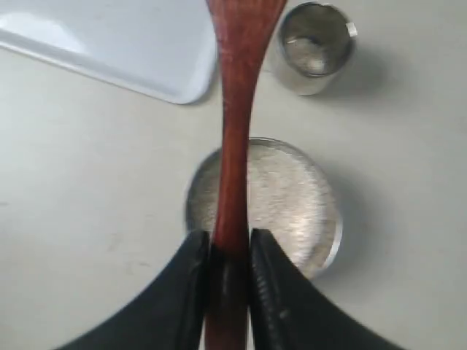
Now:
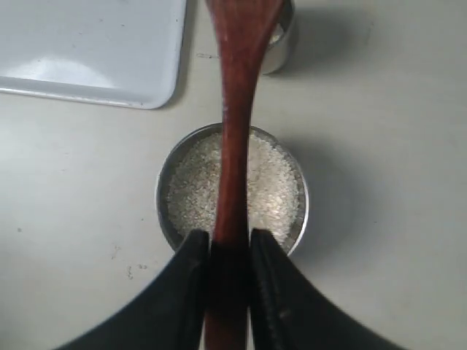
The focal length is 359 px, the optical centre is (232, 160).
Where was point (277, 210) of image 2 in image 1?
[301, 231]
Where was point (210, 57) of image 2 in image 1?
hidden
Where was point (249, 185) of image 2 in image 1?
[276, 202]
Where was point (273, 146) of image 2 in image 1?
[306, 169]
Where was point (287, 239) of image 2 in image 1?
[307, 261]
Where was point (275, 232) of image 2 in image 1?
[296, 252]
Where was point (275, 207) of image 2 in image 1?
[299, 228]
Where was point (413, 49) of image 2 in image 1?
[440, 99]
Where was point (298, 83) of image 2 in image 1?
[331, 108]
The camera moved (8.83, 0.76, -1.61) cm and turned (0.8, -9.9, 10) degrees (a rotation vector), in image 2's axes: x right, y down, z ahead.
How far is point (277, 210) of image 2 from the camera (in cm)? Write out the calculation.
Same point in image 1: (301, 231)
Lens distortion: small
With the camera's turn undone = (301, 231) rotated by (-0.8, 9.9, -10) degrees = (381, 221)
Parallax in x = 381 - 277 = 104 px
Pixels from centre = 381 - 232 = 149 px
Depth = (focal length · move right - pixels from centre · move ahead) / parallax = (359 · 8.83 - 149 · (-1.61)) / 104 = (3169.97 - (-239.89)) / 104 = 3409.86 / 104 = 32.8 cm
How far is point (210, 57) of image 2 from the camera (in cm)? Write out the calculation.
Same point in image 1: hidden, so can't triangulate
Depth ≈ 39.2 cm
